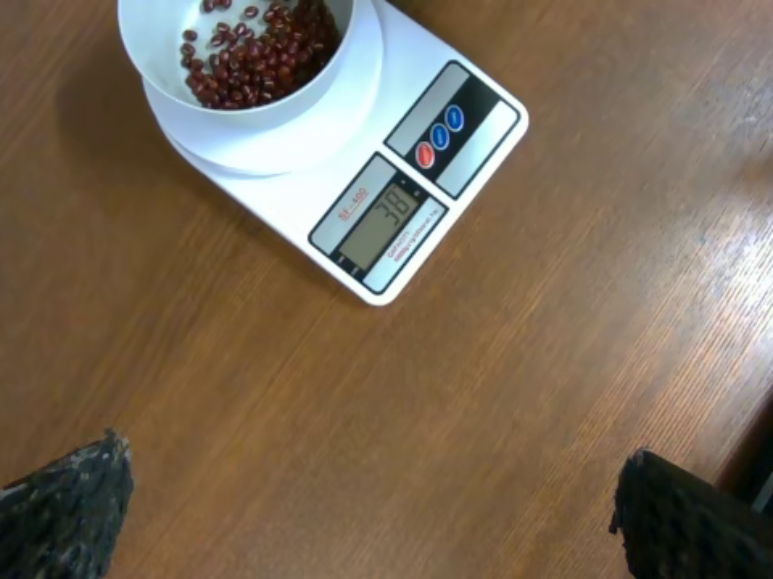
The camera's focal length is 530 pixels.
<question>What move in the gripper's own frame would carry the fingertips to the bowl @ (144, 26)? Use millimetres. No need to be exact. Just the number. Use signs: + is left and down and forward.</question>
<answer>(125, -77, 236)</answer>
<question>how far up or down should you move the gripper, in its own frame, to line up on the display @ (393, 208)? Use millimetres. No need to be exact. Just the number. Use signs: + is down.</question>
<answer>21</answer>
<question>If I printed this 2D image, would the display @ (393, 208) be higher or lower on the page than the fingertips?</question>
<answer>higher</answer>
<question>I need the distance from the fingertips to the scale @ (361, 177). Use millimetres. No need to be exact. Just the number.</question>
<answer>238</answer>
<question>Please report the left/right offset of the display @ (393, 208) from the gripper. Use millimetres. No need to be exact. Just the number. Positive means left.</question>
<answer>-7</answer>
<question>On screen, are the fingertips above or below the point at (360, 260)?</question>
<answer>below</answer>
